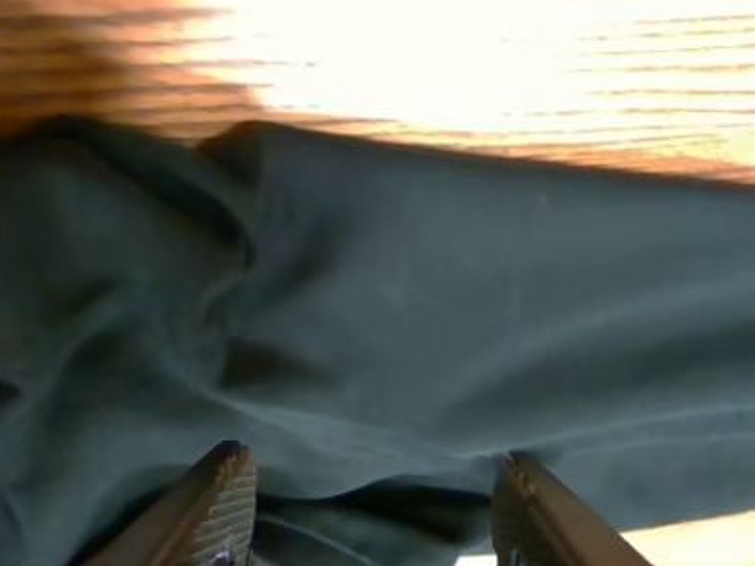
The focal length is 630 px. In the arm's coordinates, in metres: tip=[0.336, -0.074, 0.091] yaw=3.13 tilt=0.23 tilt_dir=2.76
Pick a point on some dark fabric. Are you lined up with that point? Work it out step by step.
Dark fabric: pixel (74, 300)
Going straight down, the gripper lands at: (304, 197)
Error right in the image ~ -0.066 m
Error up in the image ~ -0.025 m
Image right, in the arm's axes = (cos(yaw), sin(yaw)) = (cos(3.13), sin(3.13)) = (-1.000, 0.012)
Image up, in the arm's axes = (-sin(yaw), cos(yaw)) = (-0.012, -1.000)
Move = error right * image right + error up * image up = -0.066 * (-1.000, 0.012) + (-0.025) * (-0.012, -1.000) = (0.066, 0.024) m
New position = tip + move = (0.336, -0.074) + (0.066, 0.024) = (0.402, -0.050) m
Length of the move = sqrt(0.066**2 + 0.024**2) = 0.070 m
Lined up (within 0.02 m)? 0.070 >= 0.02, so no
